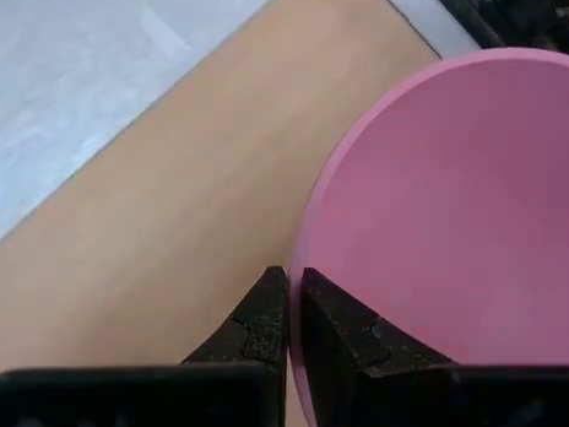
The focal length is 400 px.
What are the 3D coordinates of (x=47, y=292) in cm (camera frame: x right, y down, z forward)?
(-10.9, 3.6, 17.4)

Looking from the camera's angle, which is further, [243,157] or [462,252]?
[243,157]

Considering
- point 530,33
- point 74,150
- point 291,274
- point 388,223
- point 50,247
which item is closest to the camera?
point 291,274

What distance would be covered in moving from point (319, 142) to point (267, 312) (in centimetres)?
15.5

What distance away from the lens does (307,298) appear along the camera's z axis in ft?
0.289

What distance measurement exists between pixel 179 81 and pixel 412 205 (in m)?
0.136

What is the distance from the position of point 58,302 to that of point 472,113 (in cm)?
18.5

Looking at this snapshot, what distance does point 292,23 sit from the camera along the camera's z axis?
224 millimetres

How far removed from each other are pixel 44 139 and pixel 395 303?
0.310m

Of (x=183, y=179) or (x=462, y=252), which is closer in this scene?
(x=462, y=252)

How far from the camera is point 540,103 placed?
13.4cm

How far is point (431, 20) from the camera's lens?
0.432 m

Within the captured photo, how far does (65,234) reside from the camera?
17.9 centimetres

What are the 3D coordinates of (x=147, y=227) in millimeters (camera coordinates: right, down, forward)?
(-67, 7, 190)

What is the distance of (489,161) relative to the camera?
144 millimetres

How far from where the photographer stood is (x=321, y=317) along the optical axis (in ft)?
0.253

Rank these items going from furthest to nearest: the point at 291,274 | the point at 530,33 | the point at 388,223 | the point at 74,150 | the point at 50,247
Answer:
the point at 530,33
the point at 74,150
the point at 50,247
the point at 388,223
the point at 291,274

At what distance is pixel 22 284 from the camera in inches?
6.74

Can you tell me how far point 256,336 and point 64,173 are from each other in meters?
0.314

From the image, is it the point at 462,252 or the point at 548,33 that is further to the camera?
the point at 548,33

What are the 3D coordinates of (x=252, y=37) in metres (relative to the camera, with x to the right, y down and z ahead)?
(-0.018, -0.097, 0.219)

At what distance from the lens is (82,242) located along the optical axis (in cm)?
18.0

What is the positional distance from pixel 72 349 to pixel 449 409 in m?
0.182
